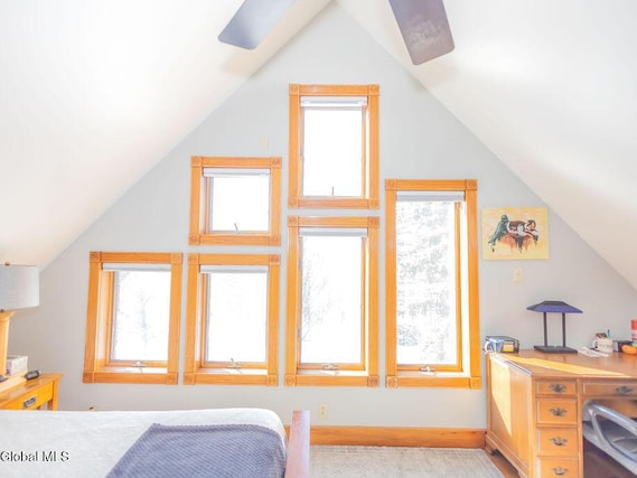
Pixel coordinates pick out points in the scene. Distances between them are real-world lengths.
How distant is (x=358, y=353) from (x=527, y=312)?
4.43 feet

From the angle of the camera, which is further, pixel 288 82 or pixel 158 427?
pixel 288 82

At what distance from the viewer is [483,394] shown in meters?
2.66

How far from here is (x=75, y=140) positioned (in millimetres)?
1968

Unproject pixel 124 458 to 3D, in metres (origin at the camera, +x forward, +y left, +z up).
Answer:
(1.25, 0.72, -0.81)

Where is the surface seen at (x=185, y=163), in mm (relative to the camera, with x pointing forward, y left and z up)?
(2740, 1075, 603)

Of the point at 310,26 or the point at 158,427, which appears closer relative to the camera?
the point at 158,427

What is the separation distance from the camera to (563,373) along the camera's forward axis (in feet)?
6.89

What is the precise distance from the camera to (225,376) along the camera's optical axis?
264 cm

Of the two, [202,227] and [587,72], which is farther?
[202,227]

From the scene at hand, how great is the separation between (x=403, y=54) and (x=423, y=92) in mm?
342

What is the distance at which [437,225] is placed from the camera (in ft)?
9.40

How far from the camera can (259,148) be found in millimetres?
2757

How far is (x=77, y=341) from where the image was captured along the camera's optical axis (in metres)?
2.64

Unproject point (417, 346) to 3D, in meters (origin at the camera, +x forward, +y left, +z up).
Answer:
(2.81, -0.80, -0.88)

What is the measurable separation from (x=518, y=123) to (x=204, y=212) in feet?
7.83

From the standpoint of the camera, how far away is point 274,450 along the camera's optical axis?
1.35 m

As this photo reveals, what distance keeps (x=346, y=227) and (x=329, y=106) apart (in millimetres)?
1014

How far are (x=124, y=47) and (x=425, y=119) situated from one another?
213cm

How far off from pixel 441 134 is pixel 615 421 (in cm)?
213

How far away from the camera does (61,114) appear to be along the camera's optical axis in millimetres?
1763
